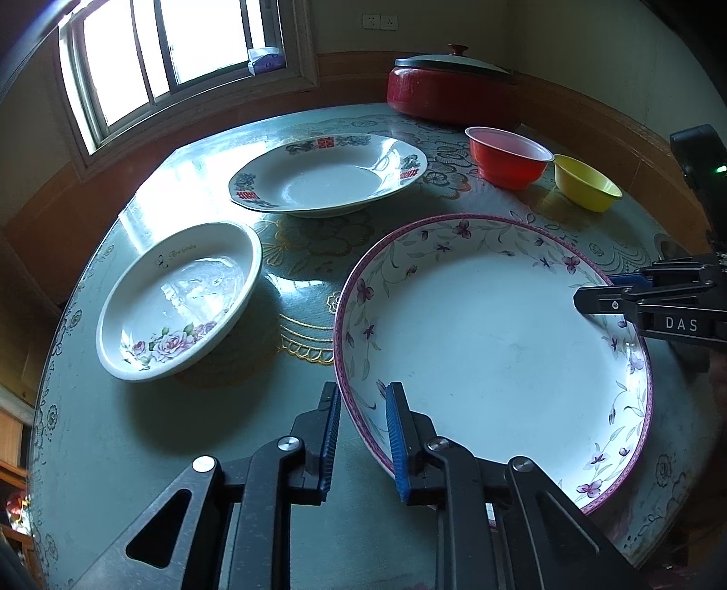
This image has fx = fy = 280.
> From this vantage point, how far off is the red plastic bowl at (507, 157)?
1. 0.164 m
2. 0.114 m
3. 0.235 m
3
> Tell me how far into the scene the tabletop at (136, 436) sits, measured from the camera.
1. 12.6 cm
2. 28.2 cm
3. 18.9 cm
1
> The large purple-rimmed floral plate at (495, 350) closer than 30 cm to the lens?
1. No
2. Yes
2
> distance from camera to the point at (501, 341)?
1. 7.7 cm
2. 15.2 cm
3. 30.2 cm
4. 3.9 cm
2
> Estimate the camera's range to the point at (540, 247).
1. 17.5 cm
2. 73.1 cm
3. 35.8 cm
1
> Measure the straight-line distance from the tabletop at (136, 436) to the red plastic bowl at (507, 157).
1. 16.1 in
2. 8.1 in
1
